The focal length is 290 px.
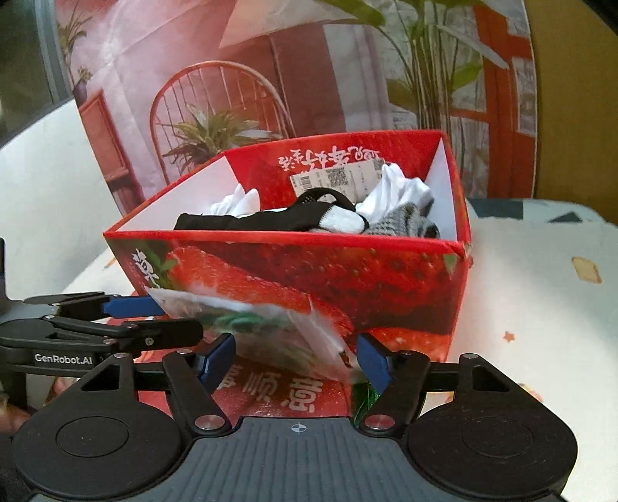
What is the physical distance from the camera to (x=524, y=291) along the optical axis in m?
0.222

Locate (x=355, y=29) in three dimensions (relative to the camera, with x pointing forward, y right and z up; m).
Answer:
(0.372, 0.104, 0.426)

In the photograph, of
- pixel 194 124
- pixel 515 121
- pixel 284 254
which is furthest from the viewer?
pixel 194 124

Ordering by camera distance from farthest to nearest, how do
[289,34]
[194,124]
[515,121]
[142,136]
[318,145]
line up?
[142,136]
[194,124]
[289,34]
[515,121]
[318,145]

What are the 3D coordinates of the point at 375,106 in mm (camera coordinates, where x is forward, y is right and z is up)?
(464, 147, 305)

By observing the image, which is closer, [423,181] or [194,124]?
[423,181]

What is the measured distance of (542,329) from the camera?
0.183m

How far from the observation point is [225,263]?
7.00 inches

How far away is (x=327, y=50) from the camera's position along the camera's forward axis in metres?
0.416

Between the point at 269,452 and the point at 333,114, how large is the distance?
572 millimetres

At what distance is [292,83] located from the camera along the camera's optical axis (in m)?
0.481

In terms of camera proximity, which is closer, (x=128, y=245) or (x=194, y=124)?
(x=128, y=245)

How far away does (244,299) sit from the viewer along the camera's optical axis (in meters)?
0.195

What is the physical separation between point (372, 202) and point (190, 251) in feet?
0.510

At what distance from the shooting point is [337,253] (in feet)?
0.446

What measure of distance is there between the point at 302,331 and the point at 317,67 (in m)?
0.494

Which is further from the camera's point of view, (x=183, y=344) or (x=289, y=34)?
(x=289, y=34)

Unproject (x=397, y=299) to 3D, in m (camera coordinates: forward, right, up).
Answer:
(0.139, 0.051, -0.015)

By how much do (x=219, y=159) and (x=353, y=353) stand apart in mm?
330

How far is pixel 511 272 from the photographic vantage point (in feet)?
0.807

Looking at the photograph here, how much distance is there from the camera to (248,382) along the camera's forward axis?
0.231m

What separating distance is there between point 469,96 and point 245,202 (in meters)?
0.433

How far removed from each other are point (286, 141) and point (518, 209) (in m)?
0.356
